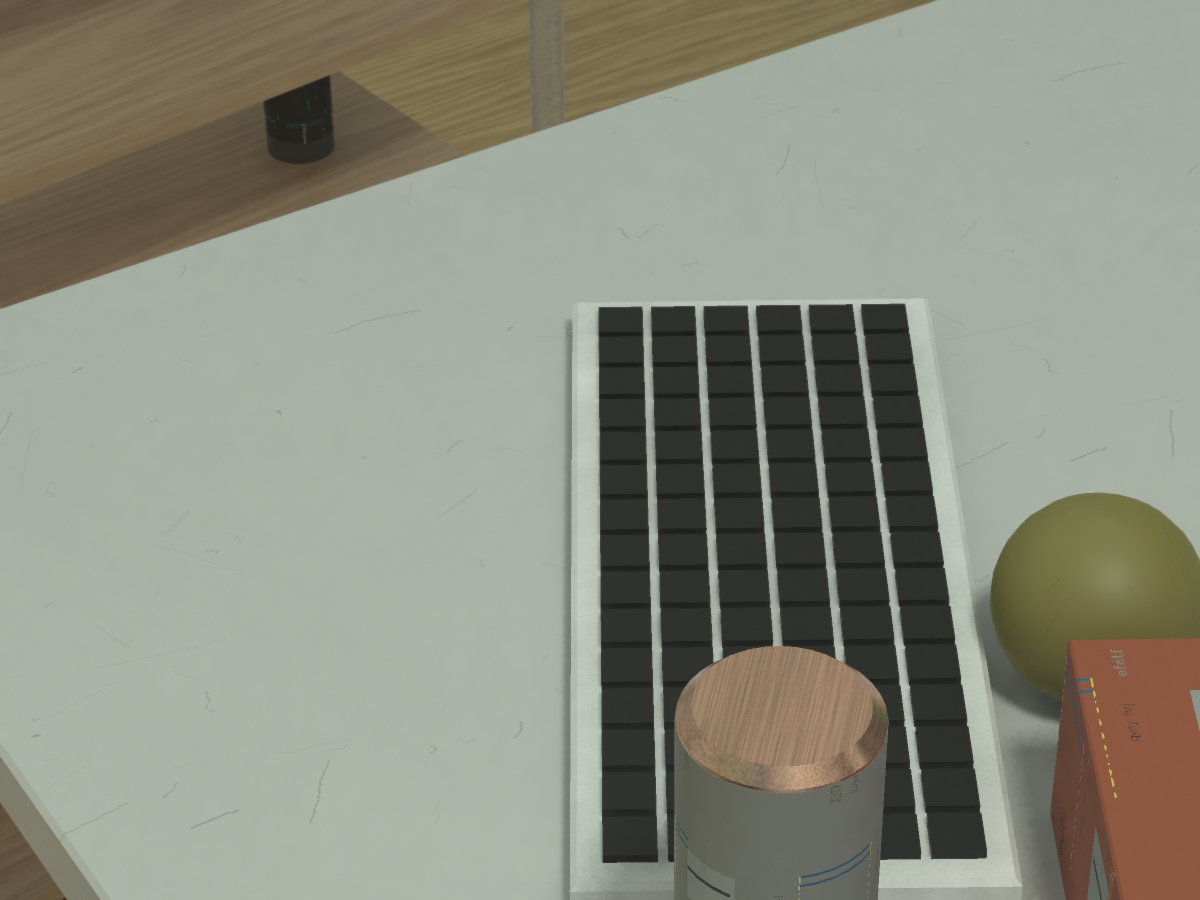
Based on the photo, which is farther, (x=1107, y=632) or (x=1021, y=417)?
(x=1021, y=417)

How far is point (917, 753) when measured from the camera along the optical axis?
0.928 meters

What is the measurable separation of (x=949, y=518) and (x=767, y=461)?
67 mm

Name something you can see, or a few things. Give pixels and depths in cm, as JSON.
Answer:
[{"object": "keyboard", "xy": [768, 541], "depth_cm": 101.0}]

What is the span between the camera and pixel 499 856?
91.4cm

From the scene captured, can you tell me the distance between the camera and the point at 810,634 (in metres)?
0.968

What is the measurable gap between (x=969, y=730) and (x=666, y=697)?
0.304 ft

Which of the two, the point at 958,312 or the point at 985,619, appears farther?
the point at 958,312

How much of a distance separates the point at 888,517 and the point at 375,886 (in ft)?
0.729

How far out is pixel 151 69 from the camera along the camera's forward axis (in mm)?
1712

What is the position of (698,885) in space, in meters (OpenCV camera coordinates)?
(0.025, 0.110, 0.780)

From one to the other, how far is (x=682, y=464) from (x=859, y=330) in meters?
0.106

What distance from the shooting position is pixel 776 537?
1.007m

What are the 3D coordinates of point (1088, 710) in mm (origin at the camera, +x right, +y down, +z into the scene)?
(136, 73, 859)

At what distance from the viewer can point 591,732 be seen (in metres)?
0.937

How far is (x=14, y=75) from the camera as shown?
5.603ft

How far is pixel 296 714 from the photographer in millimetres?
966

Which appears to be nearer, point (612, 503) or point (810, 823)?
point (810, 823)
